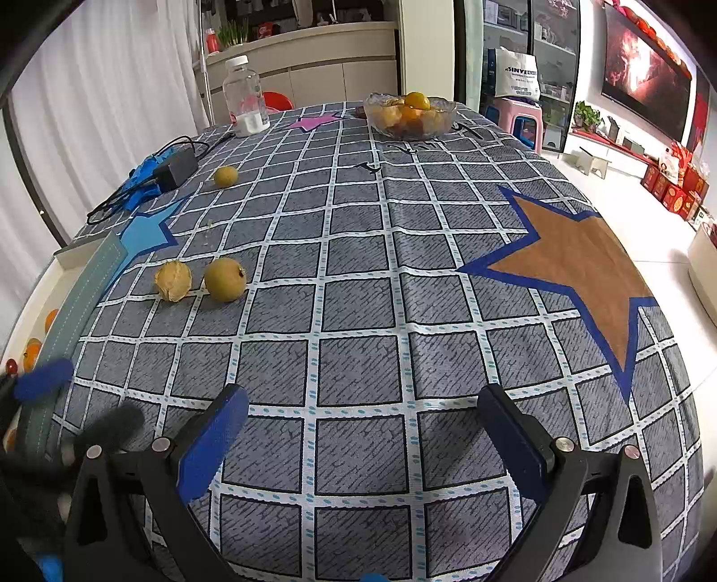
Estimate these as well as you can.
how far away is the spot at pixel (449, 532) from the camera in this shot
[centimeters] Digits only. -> 7.7
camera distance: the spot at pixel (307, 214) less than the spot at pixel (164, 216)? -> yes
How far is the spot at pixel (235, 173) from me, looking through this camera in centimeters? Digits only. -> 25.8
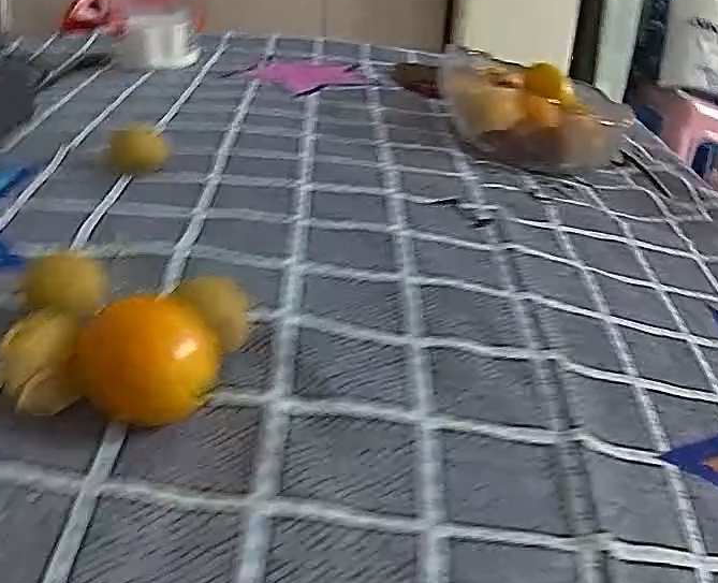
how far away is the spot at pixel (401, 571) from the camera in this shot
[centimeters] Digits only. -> 14.3
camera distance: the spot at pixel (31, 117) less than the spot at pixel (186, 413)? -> no
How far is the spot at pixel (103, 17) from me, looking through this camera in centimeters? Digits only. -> 121.7
